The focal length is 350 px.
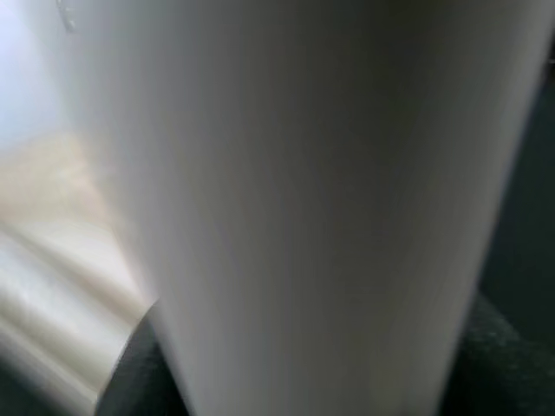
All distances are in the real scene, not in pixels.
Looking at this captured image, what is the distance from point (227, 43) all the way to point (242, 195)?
0.063ft

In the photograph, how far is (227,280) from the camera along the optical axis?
0.055 metres

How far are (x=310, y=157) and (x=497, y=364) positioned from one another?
4.9cm

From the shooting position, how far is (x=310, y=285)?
0.168 ft

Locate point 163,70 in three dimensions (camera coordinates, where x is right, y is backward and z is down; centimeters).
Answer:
(-1.5, -4.4, -1.7)

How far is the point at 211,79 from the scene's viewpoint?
0.045 meters

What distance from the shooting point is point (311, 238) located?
4.8 cm

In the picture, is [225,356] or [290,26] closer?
[290,26]

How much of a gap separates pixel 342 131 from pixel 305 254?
0.057 ft

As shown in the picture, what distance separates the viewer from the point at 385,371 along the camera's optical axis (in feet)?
0.200

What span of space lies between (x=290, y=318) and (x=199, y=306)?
1.6 cm

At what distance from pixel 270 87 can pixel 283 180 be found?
0.46 inches

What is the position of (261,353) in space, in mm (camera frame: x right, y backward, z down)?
(-3, -59, 24)

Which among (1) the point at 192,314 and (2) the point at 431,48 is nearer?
(2) the point at 431,48

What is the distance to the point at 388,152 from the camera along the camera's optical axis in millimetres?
44

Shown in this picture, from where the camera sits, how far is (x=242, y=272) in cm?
5.4

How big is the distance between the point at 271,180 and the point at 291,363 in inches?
1.24

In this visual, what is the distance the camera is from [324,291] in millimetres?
51

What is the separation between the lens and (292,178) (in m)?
0.046

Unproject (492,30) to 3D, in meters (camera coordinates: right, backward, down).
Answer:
(0.026, -0.045, -0.022)
